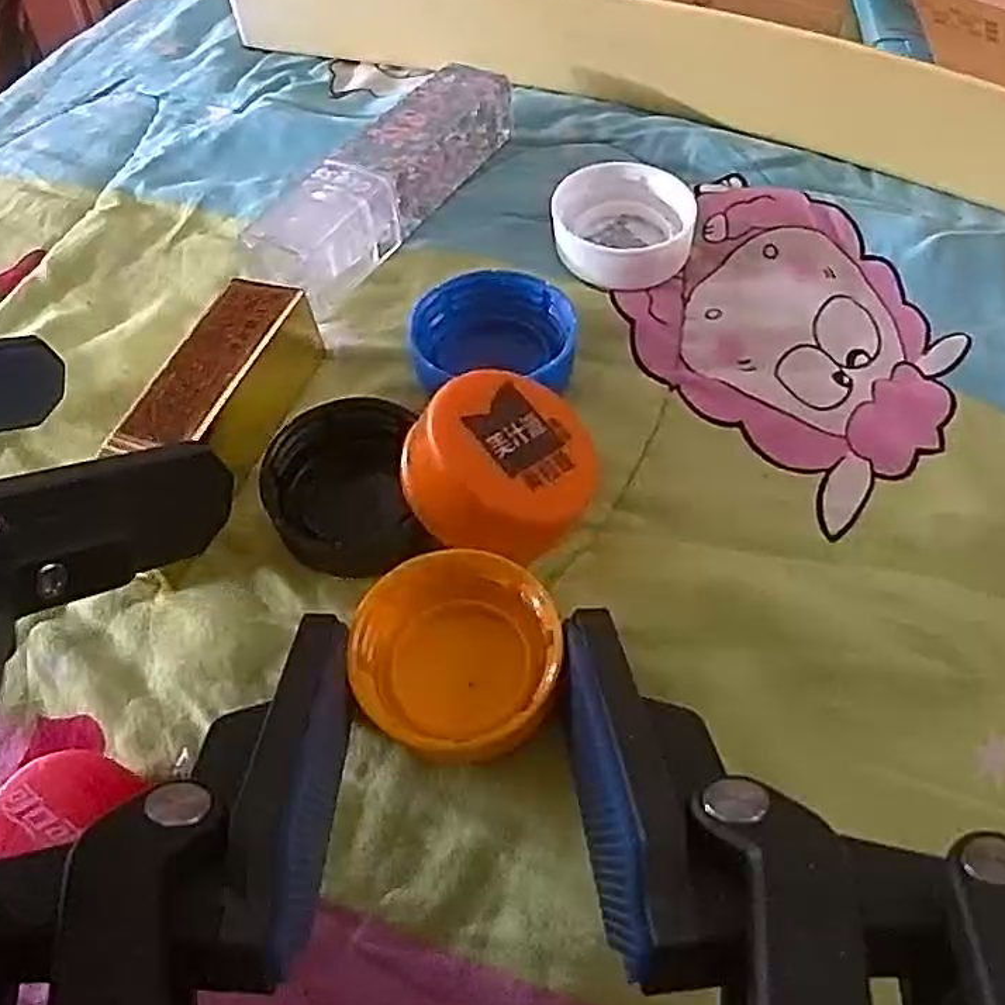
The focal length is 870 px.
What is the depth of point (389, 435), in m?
0.14
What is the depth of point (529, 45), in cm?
22.0
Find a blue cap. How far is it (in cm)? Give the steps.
Position in the image: (487, 317)
Edge pixels: (407, 331), (576, 331)
Size in the image = 576 - 407 = 169 px
Physical size ≈ 3.1 cm
Distance from the camera = focal length × physical size / size in the image = 870 × 3.1 / 169 = 16.0 cm
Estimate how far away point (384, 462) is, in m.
0.14
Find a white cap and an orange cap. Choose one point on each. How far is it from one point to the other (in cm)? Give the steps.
White cap: at (621, 216), depth ≈ 18.2 cm
Orange cap: at (496, 470), depth ≈ 12.7 cm
Offset in the image plane ≈ 5.9 cm
Depth offset = 18.2 - 12.7 = 5.5 cm
Distance = √(offset in the image plane² + depth offset²) = √(5.9² + 5.5²) = 8.1 cm
